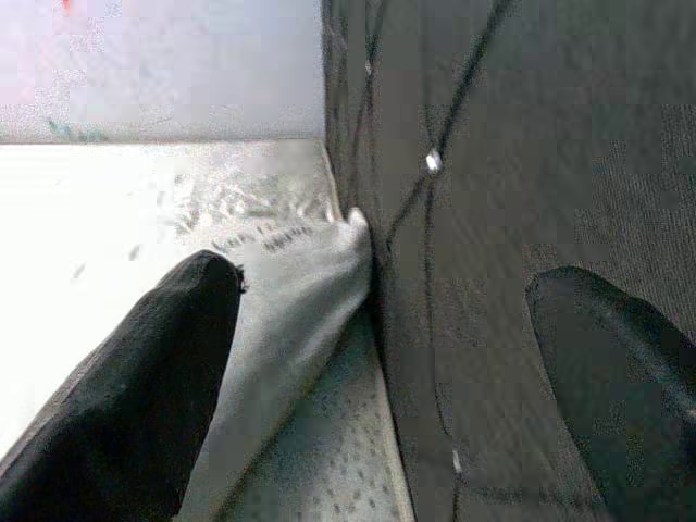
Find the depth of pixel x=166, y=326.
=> 6.9 centimeters
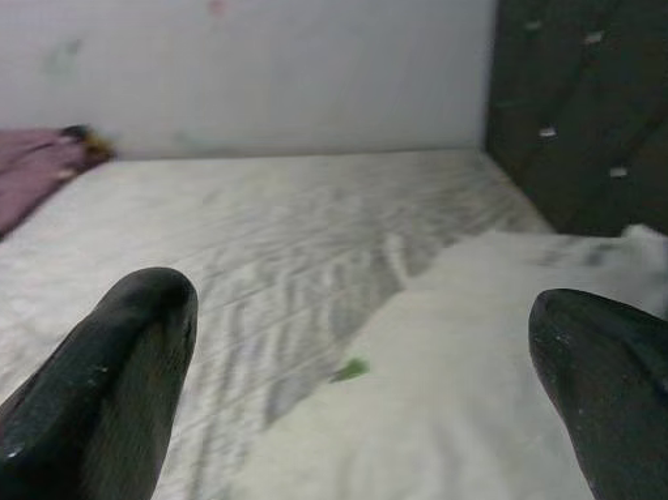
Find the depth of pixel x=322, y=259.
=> 95.3 centimeters
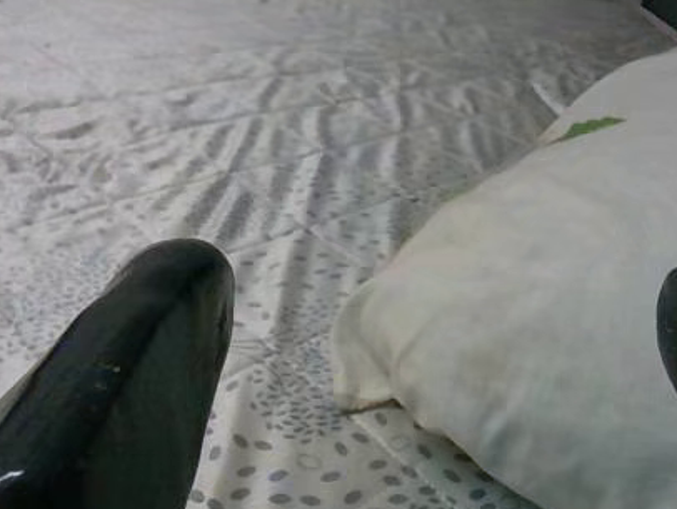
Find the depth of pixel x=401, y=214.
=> 52.1 centimeters
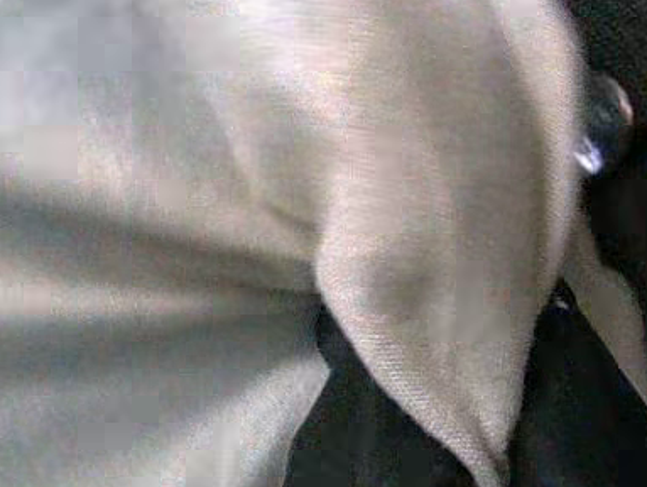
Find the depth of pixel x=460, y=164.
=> 6.2 centimeters
